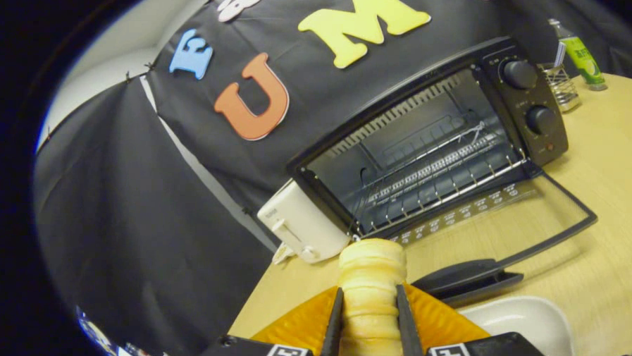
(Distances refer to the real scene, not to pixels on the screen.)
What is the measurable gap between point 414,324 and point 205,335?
81.6 centimetres

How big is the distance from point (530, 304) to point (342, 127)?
0.255 m

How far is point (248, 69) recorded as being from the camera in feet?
2.422

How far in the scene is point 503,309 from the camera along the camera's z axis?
0.096 meters

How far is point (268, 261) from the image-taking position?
2.834 feet

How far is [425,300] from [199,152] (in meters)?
1.036

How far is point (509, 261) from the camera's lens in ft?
0.359

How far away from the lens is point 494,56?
0.465 ft

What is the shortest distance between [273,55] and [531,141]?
78.7 cm

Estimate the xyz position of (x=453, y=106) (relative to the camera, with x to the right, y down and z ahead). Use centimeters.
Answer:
(24.2, -16.2, 35.6)

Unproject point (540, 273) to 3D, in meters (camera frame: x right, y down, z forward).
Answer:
(0.172, 0.083, 0.099)

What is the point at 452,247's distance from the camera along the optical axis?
207 mm

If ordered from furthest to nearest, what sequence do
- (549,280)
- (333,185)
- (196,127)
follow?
(196,127), (333,185), (549,280)

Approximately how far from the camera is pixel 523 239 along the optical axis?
0.141 meters

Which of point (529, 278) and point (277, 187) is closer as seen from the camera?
point (529, 278)

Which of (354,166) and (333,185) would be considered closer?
(333,185)

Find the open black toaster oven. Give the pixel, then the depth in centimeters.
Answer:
(436, 139), 41.1 centimeters

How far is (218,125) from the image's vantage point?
0.849 m
